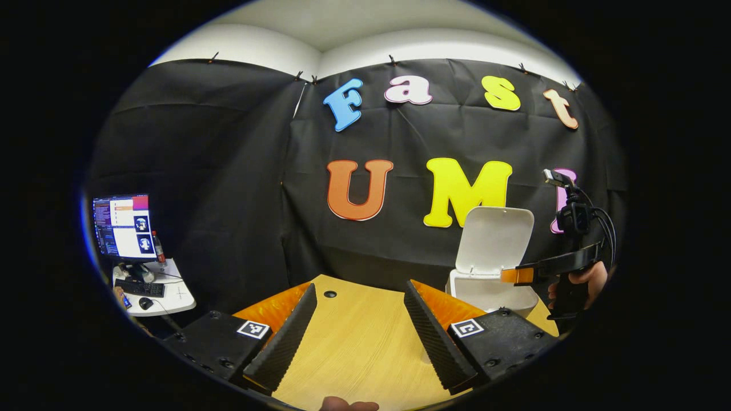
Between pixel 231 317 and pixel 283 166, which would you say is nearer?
pixel 231 317

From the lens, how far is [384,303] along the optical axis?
0.66 m

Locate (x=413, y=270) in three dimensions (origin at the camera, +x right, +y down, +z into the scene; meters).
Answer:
(0.211, 0.287, 0.707)

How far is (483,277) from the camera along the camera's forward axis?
354 millimetres

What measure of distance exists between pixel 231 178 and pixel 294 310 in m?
0.79

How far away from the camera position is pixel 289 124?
84.4cm

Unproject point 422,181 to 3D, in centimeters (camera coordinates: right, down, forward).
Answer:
(23.0, -12.4, 67.3)

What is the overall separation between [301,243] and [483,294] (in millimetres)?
834

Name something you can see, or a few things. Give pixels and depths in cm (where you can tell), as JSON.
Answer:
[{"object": "desk", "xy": [354, 342], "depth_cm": 42.1}, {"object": "small table", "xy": [177, 297]}, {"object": "keyboard", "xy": [140, 287]}, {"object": "lid", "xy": [494, 237], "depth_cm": 33.6}, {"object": "bin", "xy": [492, 291], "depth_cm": 35.2}, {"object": "monitor", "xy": [123, 225]}]

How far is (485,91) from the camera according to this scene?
49.8 centimetres

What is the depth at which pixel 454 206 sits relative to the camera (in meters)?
0.63

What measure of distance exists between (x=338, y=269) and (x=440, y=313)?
0.82 meters

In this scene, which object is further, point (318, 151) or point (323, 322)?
point (318, 151)

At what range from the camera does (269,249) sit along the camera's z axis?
81.1 centimetres

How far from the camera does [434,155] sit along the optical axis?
0.65 meters

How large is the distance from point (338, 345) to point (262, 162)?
898mm

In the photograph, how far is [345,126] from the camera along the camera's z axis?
78.6cm
